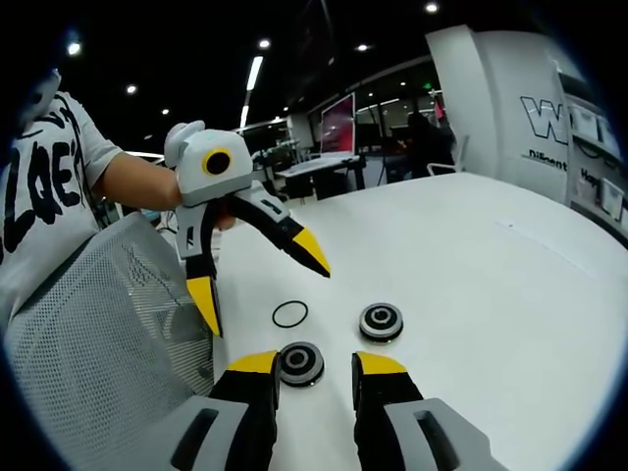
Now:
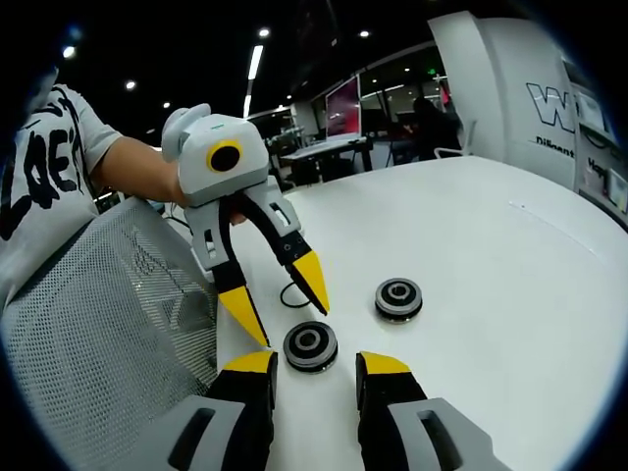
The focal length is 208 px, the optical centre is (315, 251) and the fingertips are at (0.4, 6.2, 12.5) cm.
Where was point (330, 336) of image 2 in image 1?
[317, 355]
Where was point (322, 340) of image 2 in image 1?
[310, 358]
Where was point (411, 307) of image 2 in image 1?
[392, 330]
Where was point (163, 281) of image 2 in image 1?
[157, 292]
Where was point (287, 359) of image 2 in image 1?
[279, 375]
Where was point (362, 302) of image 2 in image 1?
[347, 324]
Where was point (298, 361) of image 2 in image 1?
[289, 378]
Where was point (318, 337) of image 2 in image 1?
[306, 356]
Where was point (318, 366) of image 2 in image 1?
[306, 381]
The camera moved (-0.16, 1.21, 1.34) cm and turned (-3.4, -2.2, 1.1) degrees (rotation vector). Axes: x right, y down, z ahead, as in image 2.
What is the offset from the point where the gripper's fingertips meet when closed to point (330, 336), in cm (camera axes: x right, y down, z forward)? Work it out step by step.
In image 1: (317, 355)
Lens distortion: small
Without the rotation = (317, 355) rotated by (3.4, 2.2, -1.1) degrees = (327, 340)
Disparity in y = 340 - 336 = 4 px, too small to triangulate
Depth by eye ≈ 14.7 cm
Right of the camera ≈ 1.1 cm
Down from the camera ≈ 6.4 cm
Offset = (right, down, depth) - fingertips = (1.1, 6.4, 14.7) - (0.4, 6.2, 12.5) = (0.7, 0.2, 2.2) cm
Is that point where the fingertips would close? no
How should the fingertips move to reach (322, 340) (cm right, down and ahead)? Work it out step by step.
In image 1: (310, 358)
Lens distortion: small
Without the rotation = (310, 358) rotated by (3.4, 2.2, -1.1) degrees = (320, 343)
Disparity in y = 343 - 340 = 3 px, too small to triangulate
Depth by eye ≈ 14.5 cm
Right of the camera ≈ 0.5 cm
Down from the camera ≈ 6.6 cm
Offset = (right, down, depth) - fingertips = (0.5, 6.6, 14.5) - (0.4, 6.2, 12.5) = (0.1, 0.4, 2.0) cm
Is that point where the fingertips would close? no
